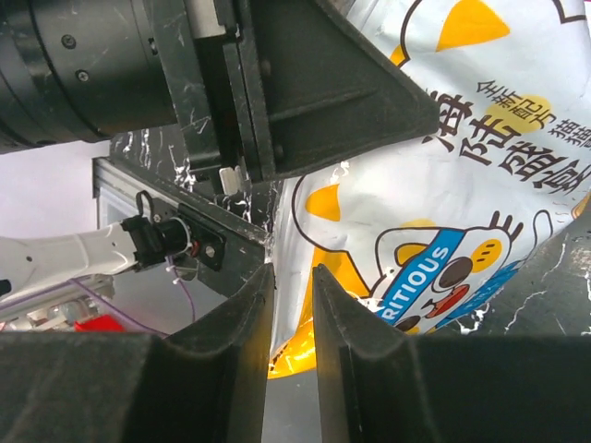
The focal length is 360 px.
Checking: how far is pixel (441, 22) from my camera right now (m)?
approx. 0.127m
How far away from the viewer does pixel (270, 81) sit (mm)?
approx. 128mm
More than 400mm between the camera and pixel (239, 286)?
yes
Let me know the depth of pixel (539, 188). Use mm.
approx. 195mm
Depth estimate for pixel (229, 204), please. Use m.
approx. 0.585m
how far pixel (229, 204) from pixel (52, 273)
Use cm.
approx. 26.0cm
